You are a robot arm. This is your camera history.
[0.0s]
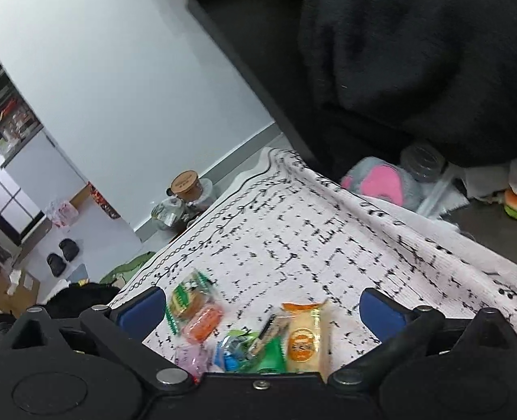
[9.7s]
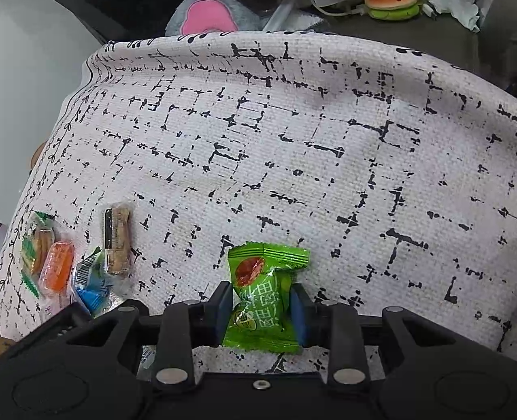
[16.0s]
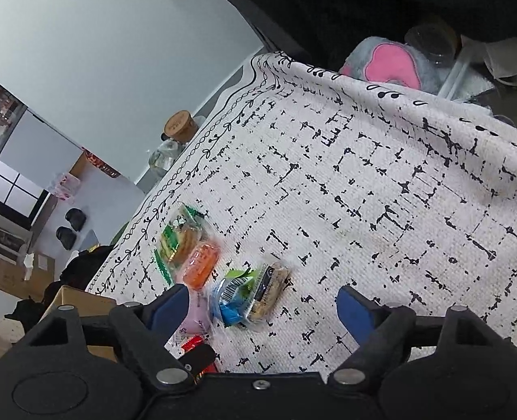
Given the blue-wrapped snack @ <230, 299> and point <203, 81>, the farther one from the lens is point <203, 81>.
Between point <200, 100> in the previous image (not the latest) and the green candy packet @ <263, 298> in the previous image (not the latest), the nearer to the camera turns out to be the green candy packet @ <263, 298> in the previous image (not the latest).
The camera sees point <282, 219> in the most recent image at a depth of 26.6 centimeters.
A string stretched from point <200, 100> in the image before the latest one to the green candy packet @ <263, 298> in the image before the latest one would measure 17.0 centimeters.
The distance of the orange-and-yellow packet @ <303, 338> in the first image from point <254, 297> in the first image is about 9.7 centimeters.
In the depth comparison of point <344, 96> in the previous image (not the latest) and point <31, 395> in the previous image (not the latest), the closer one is point <31, 395> in the previous image (not the latest).
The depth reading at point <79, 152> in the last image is 213.7 centimeters.
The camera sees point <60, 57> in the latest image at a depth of 88.7 centimeters.
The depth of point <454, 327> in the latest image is 6.8 centimeters.
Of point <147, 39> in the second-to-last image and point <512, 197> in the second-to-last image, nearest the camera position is point <512, 197> in the second-to-last image.
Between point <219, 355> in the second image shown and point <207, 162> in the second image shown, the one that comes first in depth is point <219, 355> in the second image shown.
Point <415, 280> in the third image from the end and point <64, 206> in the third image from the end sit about 245.5 centimeters from each other.
